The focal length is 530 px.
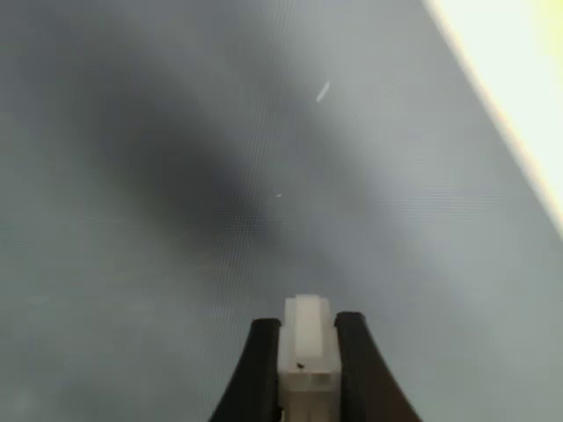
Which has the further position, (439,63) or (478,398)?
(478,398)

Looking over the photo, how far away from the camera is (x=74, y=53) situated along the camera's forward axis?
0.148m

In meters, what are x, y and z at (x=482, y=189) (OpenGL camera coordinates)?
(0.062, 0.007, -0.167)

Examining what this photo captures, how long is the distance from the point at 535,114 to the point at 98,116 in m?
0.127

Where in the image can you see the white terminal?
[307,338]

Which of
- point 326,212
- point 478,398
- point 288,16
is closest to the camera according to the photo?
point 288,16

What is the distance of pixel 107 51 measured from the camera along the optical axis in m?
0.148

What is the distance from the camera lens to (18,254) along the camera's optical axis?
0.552 ft

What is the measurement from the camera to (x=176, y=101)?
153 millimetres

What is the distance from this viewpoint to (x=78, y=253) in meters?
0.169

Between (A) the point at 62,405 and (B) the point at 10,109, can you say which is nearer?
(B) the point at 10,109

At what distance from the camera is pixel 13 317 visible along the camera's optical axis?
0.176 meters

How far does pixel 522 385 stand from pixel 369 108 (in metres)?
0.117

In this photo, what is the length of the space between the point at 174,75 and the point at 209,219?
4.4cm

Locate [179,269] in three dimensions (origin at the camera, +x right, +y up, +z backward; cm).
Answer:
(-3.3, -1.9, -17.2)

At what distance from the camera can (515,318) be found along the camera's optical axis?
183 millimetres

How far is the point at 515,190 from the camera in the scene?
16.7 centimetres
